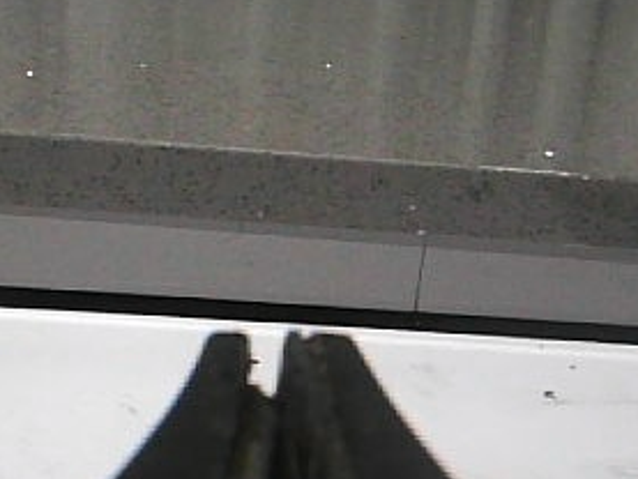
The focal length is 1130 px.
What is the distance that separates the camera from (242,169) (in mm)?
570

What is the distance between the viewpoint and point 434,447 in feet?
1.67

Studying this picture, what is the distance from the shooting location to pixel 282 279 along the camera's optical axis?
0.60m

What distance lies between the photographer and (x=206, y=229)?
0.59 meters

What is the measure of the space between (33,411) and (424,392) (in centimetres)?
18.4

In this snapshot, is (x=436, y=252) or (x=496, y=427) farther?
(x=436, y=252)

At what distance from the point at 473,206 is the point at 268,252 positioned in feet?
0.36

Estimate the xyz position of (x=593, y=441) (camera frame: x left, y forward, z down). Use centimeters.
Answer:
(-12.5, 52.8, 9.1)

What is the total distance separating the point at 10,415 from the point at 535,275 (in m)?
0.28

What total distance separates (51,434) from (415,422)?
163 mm

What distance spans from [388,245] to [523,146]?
9.5 cm

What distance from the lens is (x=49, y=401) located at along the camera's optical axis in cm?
51.0

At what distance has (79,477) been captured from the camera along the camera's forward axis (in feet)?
1.51

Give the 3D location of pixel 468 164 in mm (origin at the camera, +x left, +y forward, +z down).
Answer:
(-77, 580, -39)

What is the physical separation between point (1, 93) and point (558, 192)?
0.30 m

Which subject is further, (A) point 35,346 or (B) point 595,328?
(B) point 595,328

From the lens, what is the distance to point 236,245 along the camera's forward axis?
1.949ft

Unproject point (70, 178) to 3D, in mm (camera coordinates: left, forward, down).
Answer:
(126, 567, -31)

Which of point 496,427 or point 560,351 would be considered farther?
point 560,351

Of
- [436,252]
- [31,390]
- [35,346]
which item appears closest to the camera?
[31,390]

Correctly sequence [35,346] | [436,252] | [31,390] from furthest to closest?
[436,252]
[35,346]
[31,390]

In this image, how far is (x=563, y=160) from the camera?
60.4cm

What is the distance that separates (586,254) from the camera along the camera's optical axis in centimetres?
60.7
